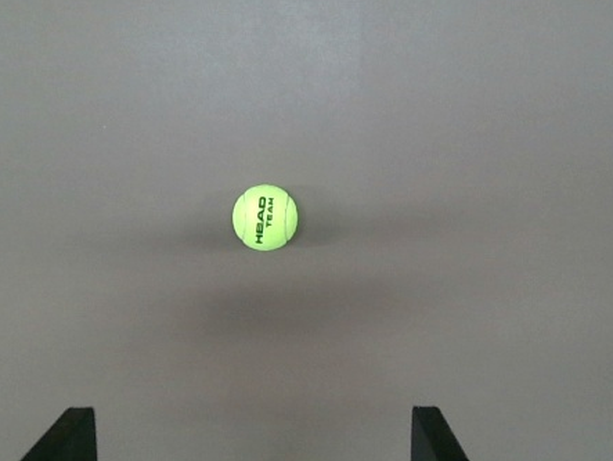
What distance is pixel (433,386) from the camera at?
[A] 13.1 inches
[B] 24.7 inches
B
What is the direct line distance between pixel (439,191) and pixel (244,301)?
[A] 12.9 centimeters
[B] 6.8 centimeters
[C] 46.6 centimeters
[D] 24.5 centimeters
D
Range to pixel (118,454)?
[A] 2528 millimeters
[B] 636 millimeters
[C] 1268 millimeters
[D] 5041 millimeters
B
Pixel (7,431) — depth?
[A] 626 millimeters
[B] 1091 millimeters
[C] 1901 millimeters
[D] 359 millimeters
A
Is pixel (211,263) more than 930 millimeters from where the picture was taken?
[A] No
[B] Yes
A
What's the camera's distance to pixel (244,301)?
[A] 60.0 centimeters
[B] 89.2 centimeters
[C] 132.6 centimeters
A
